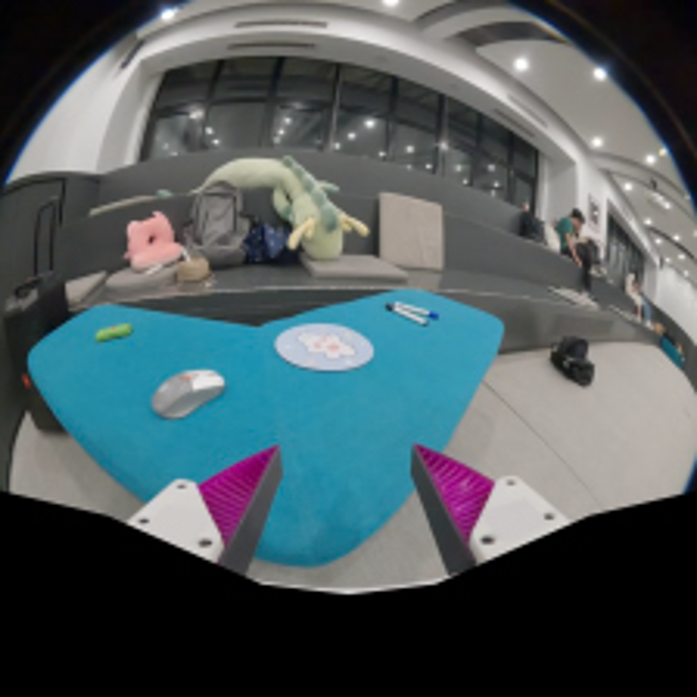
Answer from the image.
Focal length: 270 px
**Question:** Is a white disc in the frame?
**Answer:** Yes

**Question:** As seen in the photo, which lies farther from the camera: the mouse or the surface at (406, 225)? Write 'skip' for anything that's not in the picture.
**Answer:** The surface at (406, 225)

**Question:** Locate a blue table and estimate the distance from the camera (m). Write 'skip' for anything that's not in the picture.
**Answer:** (374, 421), 0.371 m

